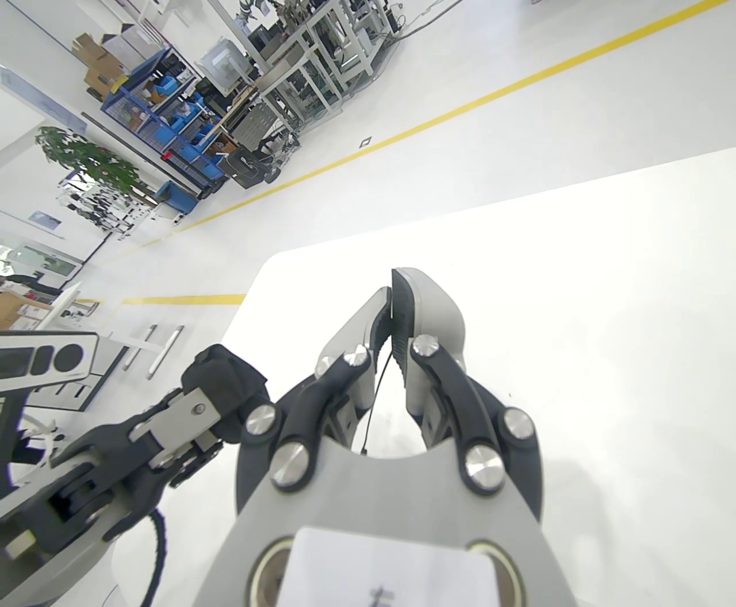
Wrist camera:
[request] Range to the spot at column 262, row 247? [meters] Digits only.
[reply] 2.368
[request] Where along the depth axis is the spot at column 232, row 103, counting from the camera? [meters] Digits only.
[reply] 3.291
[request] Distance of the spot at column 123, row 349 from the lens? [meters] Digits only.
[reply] 2.652
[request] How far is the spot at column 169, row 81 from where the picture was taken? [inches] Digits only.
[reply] 150.7
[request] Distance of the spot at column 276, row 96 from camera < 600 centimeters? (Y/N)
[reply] Y
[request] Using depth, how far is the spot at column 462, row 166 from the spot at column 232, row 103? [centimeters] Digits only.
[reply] 343.7
